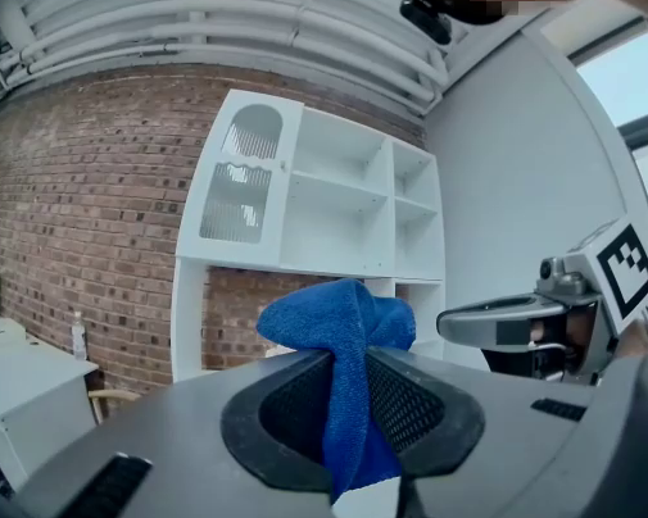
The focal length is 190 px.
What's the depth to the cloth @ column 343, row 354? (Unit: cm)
10.3 cm.
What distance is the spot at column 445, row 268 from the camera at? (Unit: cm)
The spot at column 445, row 268 sits about 111.7 cm away.
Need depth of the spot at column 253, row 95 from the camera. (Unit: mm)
Approximately 590 mm.
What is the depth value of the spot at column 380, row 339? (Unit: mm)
Roughly 116 mm from the viewpoint.
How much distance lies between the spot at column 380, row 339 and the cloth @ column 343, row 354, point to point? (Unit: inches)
The distance is about 1.1 in.
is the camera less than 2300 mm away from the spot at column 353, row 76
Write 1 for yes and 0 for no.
1
